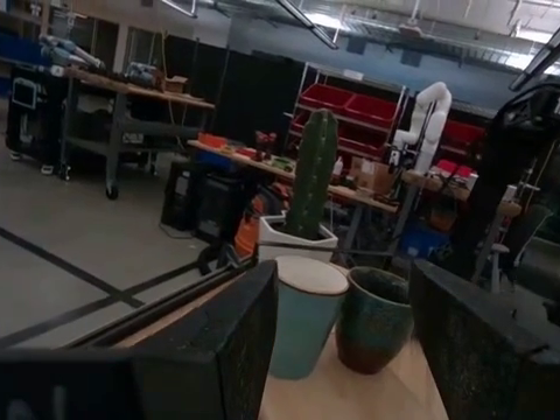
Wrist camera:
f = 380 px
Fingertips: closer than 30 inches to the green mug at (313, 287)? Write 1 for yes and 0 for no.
1
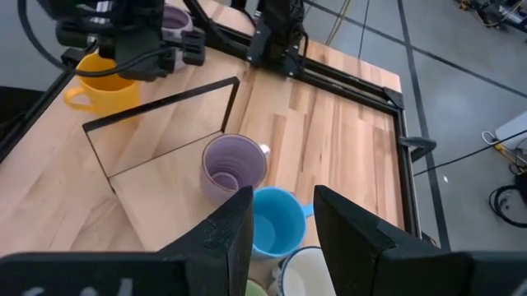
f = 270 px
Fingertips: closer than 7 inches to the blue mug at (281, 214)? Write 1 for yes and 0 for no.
0
